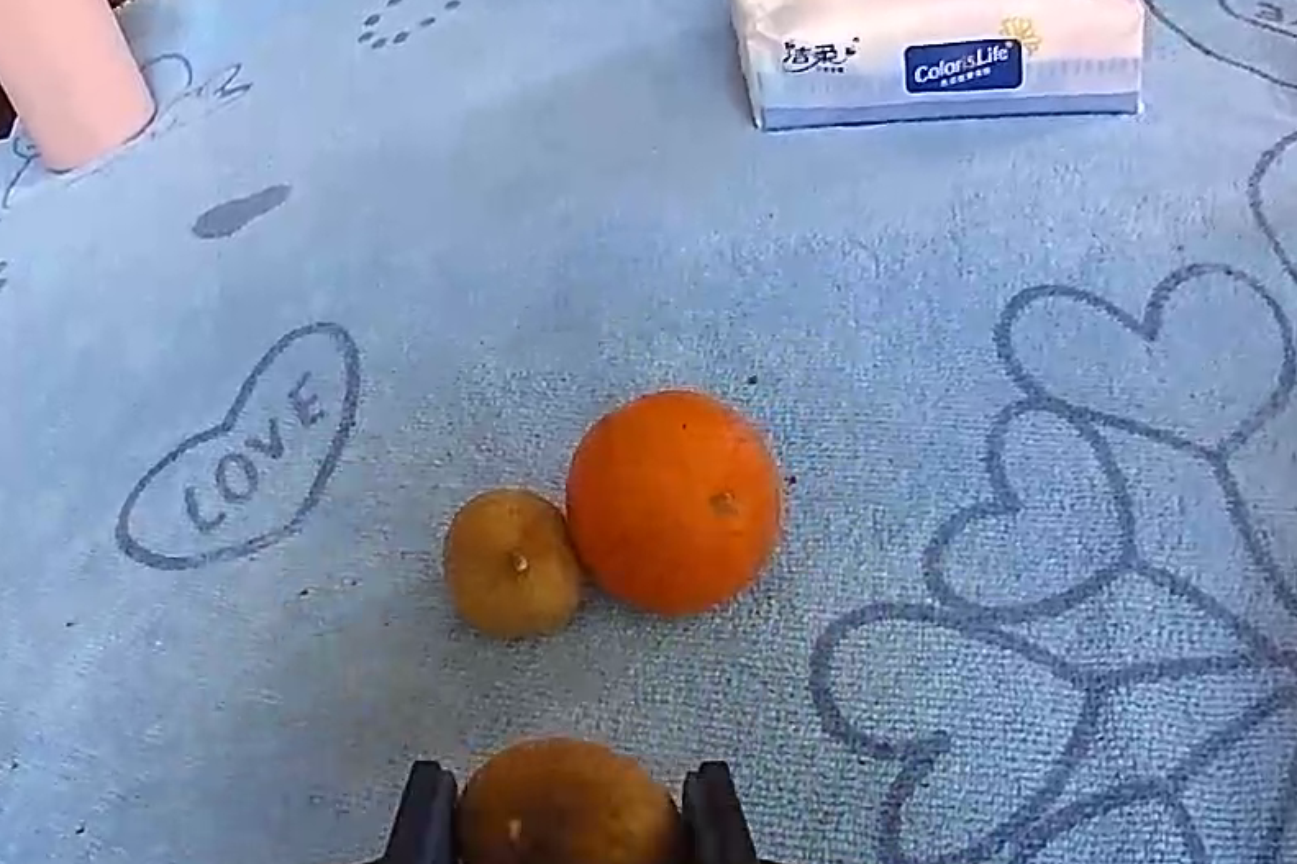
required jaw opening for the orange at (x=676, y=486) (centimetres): 4
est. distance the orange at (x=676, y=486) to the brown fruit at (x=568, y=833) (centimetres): 7
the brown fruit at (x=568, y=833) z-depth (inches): 4
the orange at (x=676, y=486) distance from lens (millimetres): 170
